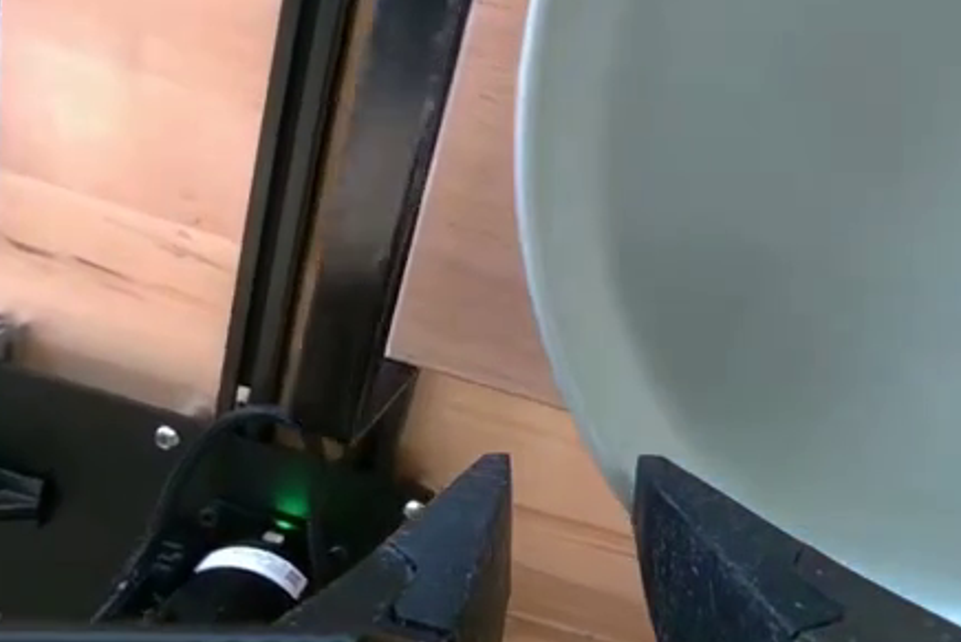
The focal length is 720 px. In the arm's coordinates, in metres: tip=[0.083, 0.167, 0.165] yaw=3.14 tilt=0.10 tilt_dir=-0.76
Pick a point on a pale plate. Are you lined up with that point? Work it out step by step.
Pale plate: pixel (794, 298)
Going straight down, the gripper lands at: (583, 460)
Gap right in the image ~ 0.039 m
Gap up in the image ~ 0.023 m
Image right, in the arm's axes = (cos(yaw), sin(yaw)) = (cos(3.14), sin(3.14)) = (-1.000, 0.002)
Image up, in the arm's axes = (-sin(yaw), cos(yaw)) = (-0.002, -1.000)
Move = gap right * image right + gap up * image up = 0.039 * (-1.000, 0.002) + 0.023 * (-0.002, -1.000) = (-0.039, -0.023) m
Goal = tip + move = (0.083, 0.167) + (-0.039, -0.023) = (0.044, 0.144) m
Distance to move = sqrt((-0.039)**2 + (-0.023)**2) = 0.045 m
Lined up (within 0.02 m)? 0.045 >= 0.02, so no
